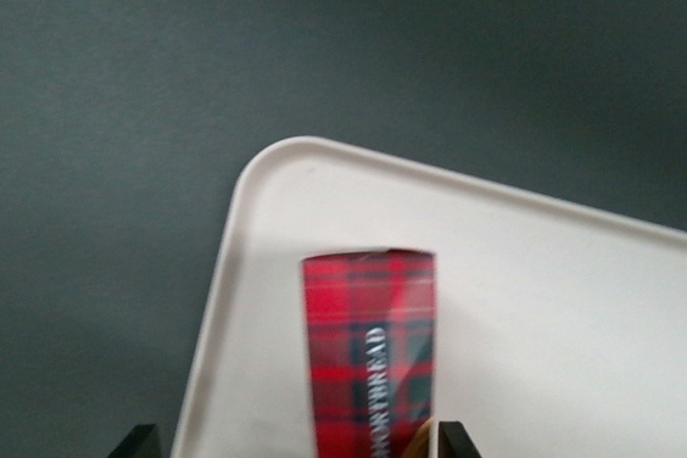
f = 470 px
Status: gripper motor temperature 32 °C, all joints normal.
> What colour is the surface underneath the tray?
Dark grey-green
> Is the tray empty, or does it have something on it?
The tray has a tartan-patterned packet on it.
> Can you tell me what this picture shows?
A red tartan shortbread packet lies on a white tray with rounded corners, set on a dark grey-green surface, with the dark tips of a gripper at the bottom edge.
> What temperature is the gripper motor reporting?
The gripper motor is reporting 32 °C.
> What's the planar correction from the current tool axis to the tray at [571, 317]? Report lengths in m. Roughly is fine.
right: 0.14 m; up: 0.02 m
